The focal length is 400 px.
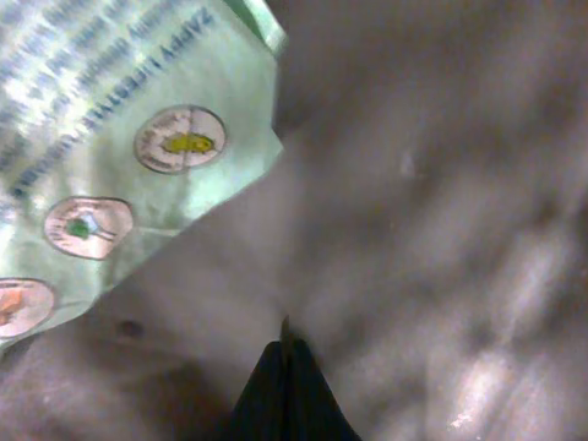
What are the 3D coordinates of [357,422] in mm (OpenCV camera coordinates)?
(17, 54, 107)

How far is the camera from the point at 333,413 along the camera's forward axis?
64 mm

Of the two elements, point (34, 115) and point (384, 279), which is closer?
point (34, 115)

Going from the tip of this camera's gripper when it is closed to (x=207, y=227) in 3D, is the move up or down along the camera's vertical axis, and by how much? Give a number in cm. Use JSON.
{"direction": "up", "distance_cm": 3.2}

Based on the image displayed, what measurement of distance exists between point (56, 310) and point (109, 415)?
0.050 m

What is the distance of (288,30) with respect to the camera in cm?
7.6

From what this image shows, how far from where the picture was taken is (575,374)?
10.5 cm

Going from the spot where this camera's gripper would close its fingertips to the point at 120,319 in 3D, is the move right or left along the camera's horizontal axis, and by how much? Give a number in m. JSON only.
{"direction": "left", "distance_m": 0.039}

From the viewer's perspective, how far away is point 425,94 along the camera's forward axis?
0.267 ft

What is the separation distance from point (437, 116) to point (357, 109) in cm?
1.7

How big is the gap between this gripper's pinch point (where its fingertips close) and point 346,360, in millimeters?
16

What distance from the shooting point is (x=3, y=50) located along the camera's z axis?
4.6 centimetres

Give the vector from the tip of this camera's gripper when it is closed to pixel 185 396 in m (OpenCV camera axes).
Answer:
(-0.026, 0.011, 0.005)

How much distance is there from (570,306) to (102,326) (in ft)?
0.376

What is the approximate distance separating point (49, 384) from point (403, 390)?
8.9 cm

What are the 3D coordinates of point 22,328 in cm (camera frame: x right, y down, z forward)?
(-4.5, 1.8, 6.5)

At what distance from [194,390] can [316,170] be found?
0.063 metres

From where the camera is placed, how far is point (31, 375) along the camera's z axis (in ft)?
0.310

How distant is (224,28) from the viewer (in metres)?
0.049

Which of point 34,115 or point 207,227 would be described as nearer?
point 34,115

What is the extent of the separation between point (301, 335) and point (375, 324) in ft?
0.060

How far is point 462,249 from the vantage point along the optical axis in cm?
9.3

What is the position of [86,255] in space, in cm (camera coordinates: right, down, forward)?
(-3.2, 0.5, 6.1)

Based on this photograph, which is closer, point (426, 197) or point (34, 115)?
point (34, 115)

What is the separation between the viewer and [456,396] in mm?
106
